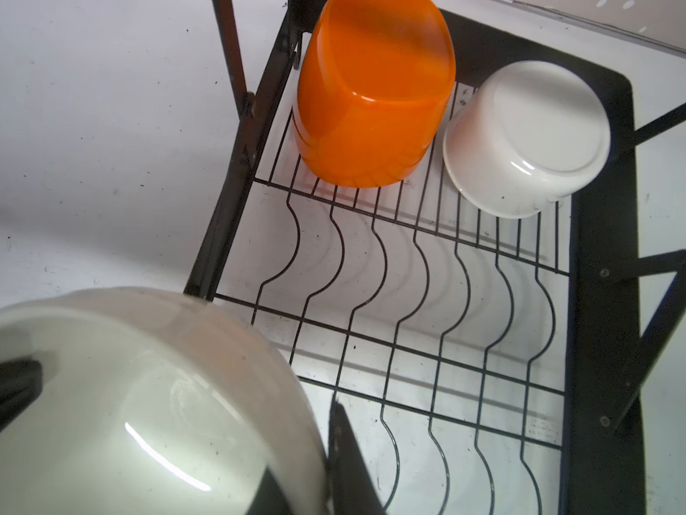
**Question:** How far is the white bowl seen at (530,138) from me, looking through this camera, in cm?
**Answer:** 21.3 centimeters

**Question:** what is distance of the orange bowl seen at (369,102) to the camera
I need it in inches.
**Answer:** 6.7 inches

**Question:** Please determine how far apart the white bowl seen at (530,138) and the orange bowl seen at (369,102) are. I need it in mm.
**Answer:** 121 millimeters

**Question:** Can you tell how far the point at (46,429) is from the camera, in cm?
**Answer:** 9.1 centimeters

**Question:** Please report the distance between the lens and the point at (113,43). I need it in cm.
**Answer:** 25.0 centimeters

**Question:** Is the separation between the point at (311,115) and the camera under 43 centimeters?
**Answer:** yes

